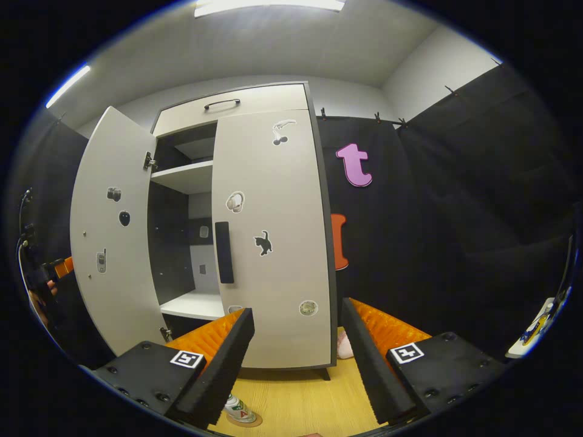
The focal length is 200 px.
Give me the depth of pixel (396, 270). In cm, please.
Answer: 101.2 centimetres.
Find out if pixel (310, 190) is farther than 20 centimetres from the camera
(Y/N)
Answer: Y
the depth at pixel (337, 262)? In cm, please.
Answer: 105.4 centimetres or so.
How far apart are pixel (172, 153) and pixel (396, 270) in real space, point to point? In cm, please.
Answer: It comes to 132.4 centimetres.
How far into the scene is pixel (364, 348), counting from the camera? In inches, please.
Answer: It's about 3.0 inches away.
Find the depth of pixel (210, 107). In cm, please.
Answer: Approximately 52.4 centimetres.
